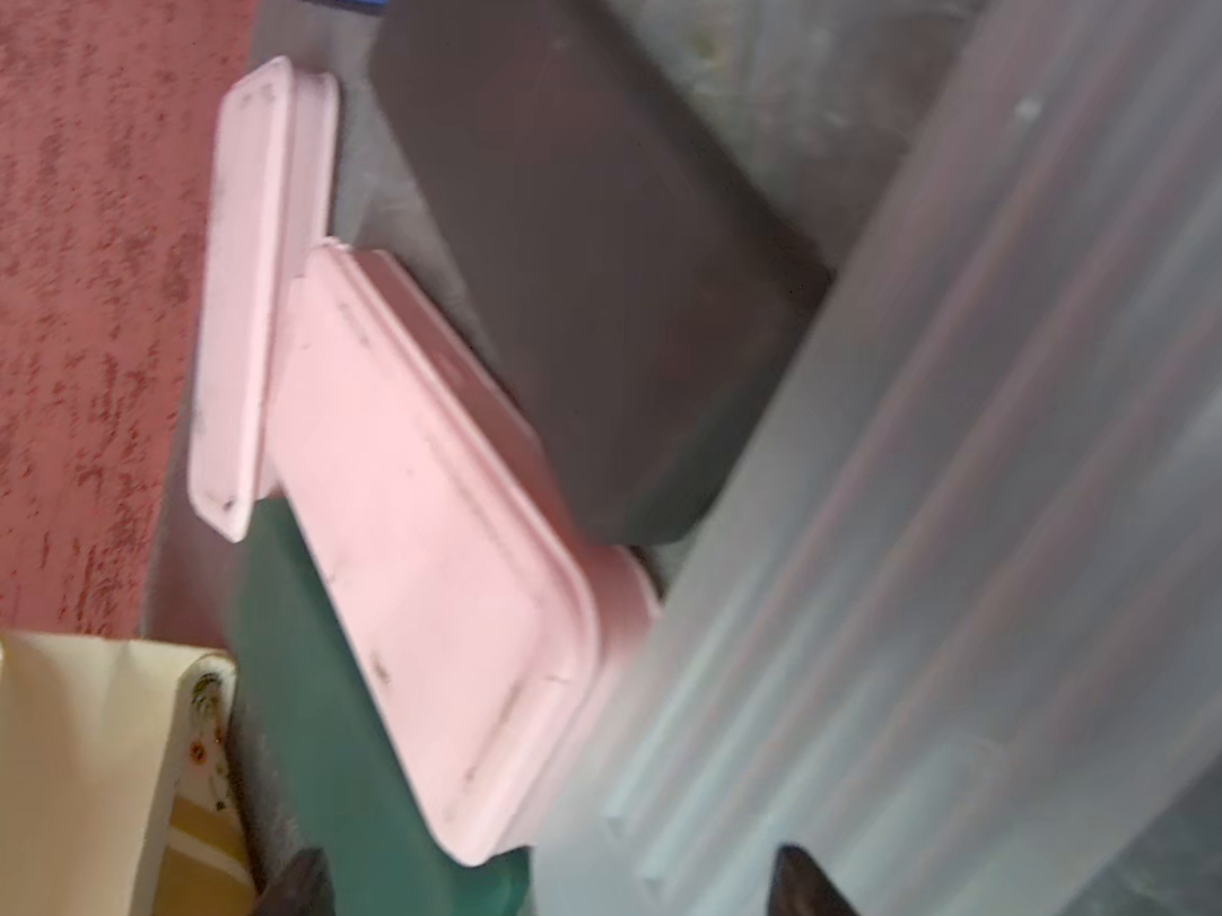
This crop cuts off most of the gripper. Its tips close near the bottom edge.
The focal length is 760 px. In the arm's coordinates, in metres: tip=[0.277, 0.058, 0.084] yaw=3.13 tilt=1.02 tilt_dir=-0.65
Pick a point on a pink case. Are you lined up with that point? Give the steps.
Pink case: at (495, 613)
Going straight down, the gripper lands at: (837, 791)
Offset right in the image ≈ -0.079 m
Offset up in the image ≈ 0.023 m
Image right, in the arm's axes = (cos(yaw), sin(yaw)) = (cos(3.13), sin(3.13)) = (-1.000, 0.012)
Image up, in the arm's axes = (-sin(yaw), cos(yaw)) = (-0.012, -1.000)
Move = offset right · image right + offset up · image up = -0.079 · (-1.000, 0.012) + 0.023 · (-0.012, -1.000) = (0.079, -0.024) m
Target = tip + move = (0.277, 0.058) + (0.079, -0.024) = (0.356, 0.034) m
Length of the move = √(0.079² + (-0.024)²) = 0.083 m
Lined up (within 0.02 m)? 0.083 ≥ 0.02, so no
